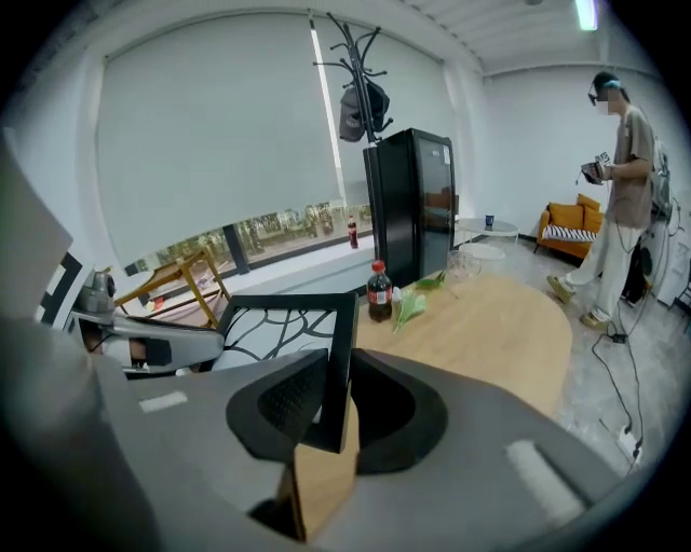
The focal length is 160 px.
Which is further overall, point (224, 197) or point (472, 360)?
point (224, 197)

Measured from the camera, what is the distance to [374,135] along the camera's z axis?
597 mm

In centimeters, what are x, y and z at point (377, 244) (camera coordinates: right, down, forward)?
(22.8, -16.6, 103.9)

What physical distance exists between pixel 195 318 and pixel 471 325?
950 millimetres

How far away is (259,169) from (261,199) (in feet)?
0.618

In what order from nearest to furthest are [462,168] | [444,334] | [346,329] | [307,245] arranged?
[346,329]
[444,334]
[307,245]
[462,168]

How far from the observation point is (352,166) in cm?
107.6

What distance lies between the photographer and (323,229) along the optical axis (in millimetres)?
1254

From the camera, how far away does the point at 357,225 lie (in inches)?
53.82

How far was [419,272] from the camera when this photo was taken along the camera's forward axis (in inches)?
33.93

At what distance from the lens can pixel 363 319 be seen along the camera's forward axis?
1.376 feet

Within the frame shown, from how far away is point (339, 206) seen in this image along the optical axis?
3.923ft

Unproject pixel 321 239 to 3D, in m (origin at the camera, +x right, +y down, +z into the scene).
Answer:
(-0.166, -0.237, 1.277)

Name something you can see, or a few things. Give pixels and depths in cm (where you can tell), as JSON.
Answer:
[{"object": "bottle", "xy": [380, 291], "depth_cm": 35.8}, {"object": "bench", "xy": [506, 328]}]

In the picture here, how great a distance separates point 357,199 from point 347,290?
2.250 feet

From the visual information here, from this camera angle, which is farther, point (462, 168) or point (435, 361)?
point (462, 168)

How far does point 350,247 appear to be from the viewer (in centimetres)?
120.3

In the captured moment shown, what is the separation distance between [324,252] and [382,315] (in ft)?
2.794
